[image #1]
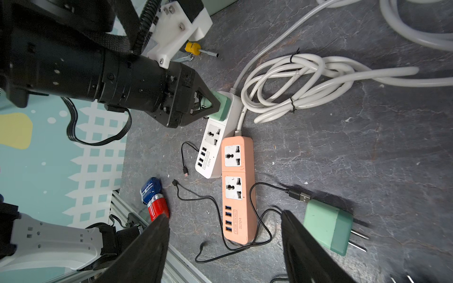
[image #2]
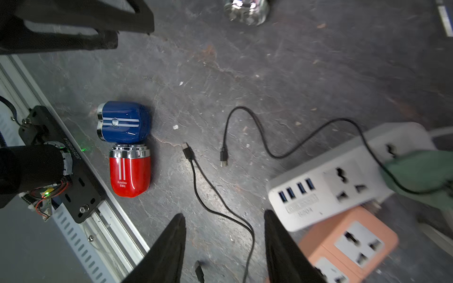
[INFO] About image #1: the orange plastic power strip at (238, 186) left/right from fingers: Right: 0.9 in
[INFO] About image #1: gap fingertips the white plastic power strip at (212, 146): 8.4 in
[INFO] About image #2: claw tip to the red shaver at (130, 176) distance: 6.7 in
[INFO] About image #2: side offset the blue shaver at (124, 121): Left: 5.3 in
